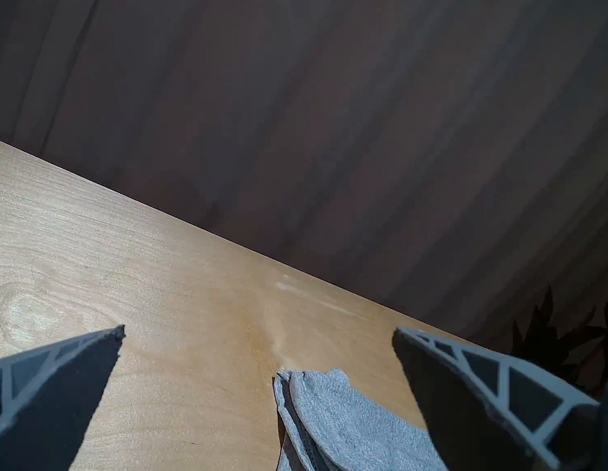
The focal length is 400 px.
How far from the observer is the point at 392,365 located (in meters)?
0.437

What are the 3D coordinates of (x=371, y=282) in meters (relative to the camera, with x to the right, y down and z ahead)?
(0.213, 0.146, 1.247)

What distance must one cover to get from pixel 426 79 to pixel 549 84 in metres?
0.352

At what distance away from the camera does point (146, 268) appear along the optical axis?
1.059ft

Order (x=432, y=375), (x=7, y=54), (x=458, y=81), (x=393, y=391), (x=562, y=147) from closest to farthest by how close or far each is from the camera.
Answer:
(x=432, y=375), (x=393, y=391), (x=7, y=54), (x=458, y=81), (x=562, y=147)

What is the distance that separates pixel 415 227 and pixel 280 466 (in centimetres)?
98.3

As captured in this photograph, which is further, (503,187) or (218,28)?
(503,187)

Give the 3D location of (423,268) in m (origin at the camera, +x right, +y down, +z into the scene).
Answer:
(0.373, 0.104, 1.252)

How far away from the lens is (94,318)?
25.3 cm

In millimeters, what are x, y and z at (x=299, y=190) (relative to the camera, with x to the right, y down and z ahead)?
(-8, -117, 1027)

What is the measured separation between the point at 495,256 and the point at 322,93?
0.787 m

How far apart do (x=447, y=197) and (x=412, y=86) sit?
340 millimetres

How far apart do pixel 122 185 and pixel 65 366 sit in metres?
0.947

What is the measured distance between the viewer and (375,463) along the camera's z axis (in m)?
0.259

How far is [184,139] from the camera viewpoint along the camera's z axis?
89.6cm

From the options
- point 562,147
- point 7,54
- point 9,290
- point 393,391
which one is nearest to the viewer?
point 9,290

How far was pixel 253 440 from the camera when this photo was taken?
0.256 m

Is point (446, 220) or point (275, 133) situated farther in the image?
point (446, 220)

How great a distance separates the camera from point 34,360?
7.5 cm

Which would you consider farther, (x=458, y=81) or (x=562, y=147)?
(x=562, y=147)

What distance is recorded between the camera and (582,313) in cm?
138.8

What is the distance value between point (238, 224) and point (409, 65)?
571mm

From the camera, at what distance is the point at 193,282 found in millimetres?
346
